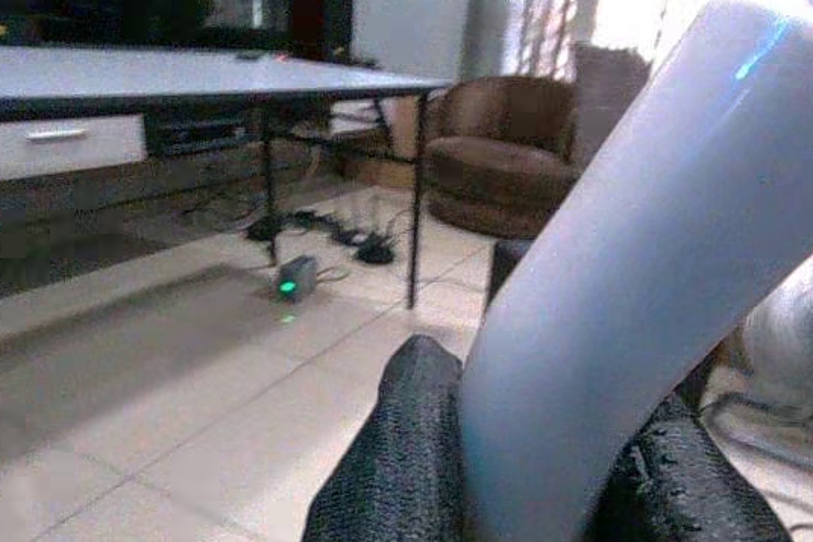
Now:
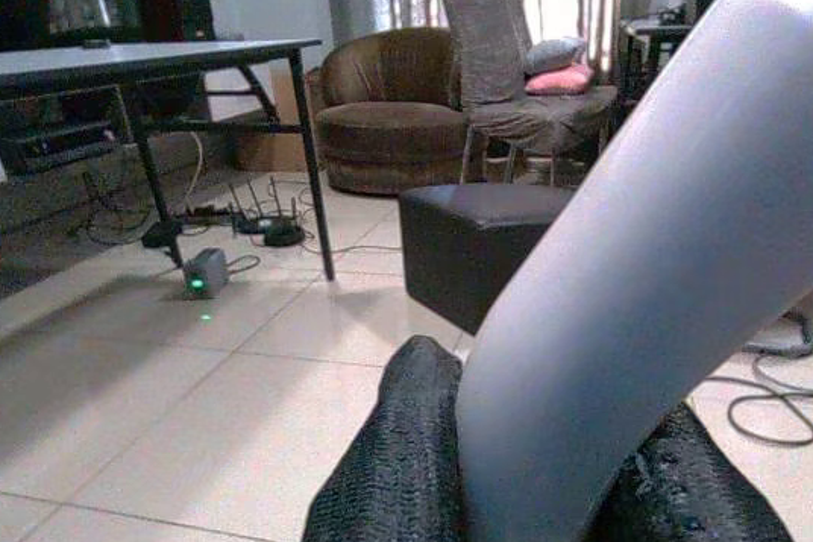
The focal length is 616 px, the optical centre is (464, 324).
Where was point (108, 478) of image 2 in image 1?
[172, 462]
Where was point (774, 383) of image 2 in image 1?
out of view
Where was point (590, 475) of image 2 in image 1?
on the gripper
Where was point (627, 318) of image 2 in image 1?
moved
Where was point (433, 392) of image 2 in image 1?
on the gripper
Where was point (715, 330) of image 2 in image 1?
on the gripper
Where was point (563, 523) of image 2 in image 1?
on the gripper
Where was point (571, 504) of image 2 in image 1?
on the gripper
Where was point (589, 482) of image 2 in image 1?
on the gripper
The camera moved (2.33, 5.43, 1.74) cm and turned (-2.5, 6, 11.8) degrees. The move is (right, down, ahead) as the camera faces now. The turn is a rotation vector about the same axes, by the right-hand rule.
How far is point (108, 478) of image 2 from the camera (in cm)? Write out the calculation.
Same point in image 1: (172, 462)
Lens distortion: small
With the camera's turn undone = (172, 462) rotated by (2.5, -6, -11.8) degrees = (127, 507)
Disparity in y = 507 - 478 = 29 px
Pixels from centre = 507 - 324 = 183 px
Depth = (focal length * move down - pixels from centre * move ahead) / disparity = (616 * 5.43 - 183 * 1.74) / 29 = (3344.88 - 318.42) / 29 = 3026.46 / 29 = 104.4 cm
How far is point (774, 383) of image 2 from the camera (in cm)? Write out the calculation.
Same point in image 1: out of view, so can't triangulate
Depth by eye ~ 121.3 cm
